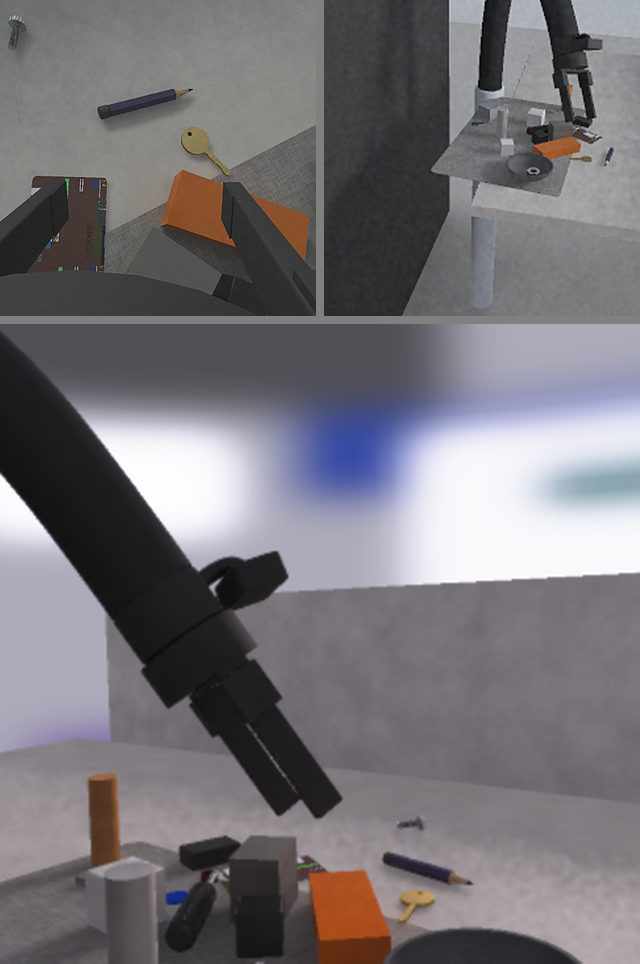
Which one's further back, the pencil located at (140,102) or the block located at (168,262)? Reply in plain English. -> Given the pencil located at (140,102) and the block located at (168,262), the farther one from the lens is the pencil.
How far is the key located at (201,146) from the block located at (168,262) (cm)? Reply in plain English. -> Going straight from the key located at (201,146) to the block located at (168,262) covers 11.0 centimeters.
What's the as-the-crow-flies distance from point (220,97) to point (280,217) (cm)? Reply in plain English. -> The Euclidean distance from point (220,97) to point (280,217) measures 12.2 centimeters.
